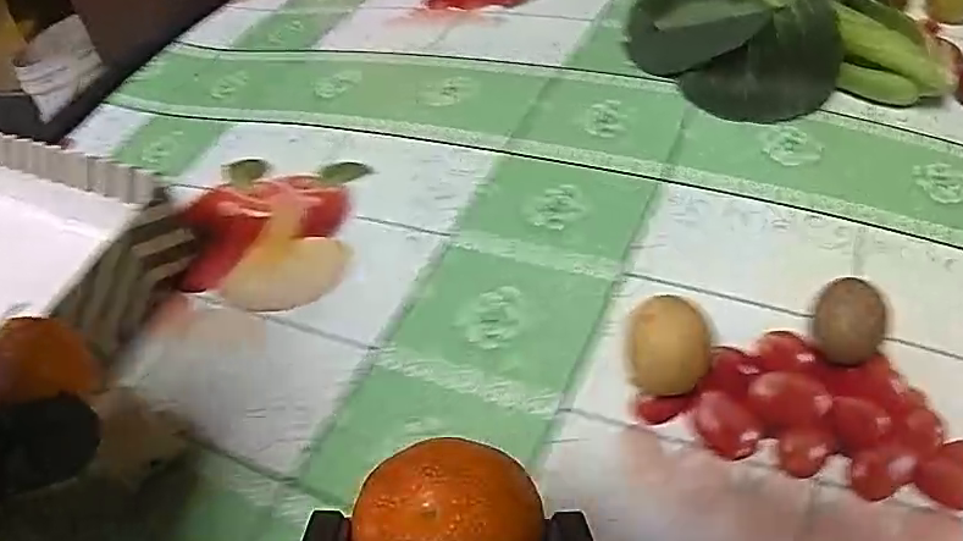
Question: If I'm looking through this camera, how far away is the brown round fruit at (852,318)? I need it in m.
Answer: 0.165

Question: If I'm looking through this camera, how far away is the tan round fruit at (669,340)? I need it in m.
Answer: 0.174

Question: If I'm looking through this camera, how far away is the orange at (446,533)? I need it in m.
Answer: 0.104

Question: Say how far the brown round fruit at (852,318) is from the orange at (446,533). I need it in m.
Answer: 0.122

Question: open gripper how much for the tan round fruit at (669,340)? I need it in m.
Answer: 0.021

